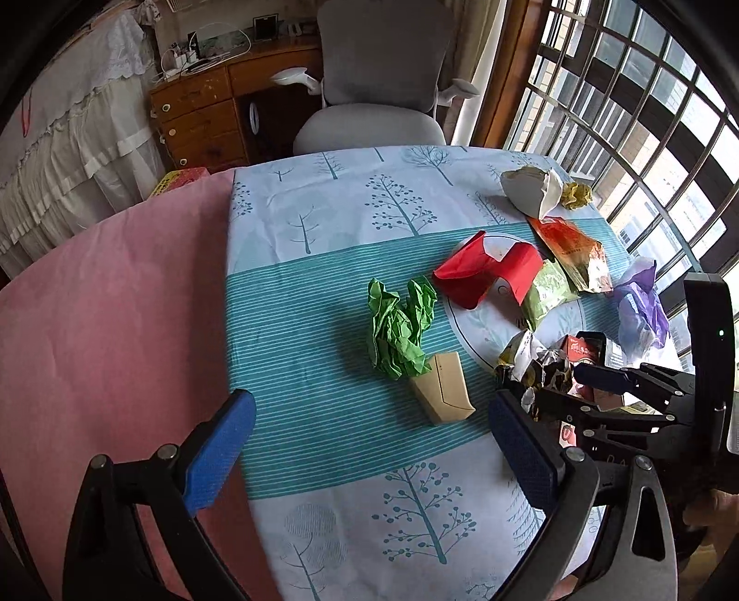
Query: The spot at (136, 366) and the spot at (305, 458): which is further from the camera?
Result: spot at (136, 366)
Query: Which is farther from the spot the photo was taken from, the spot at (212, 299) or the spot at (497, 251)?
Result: spot at (212, 299)
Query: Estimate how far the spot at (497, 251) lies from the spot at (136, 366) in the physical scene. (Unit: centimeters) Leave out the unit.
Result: 57.8
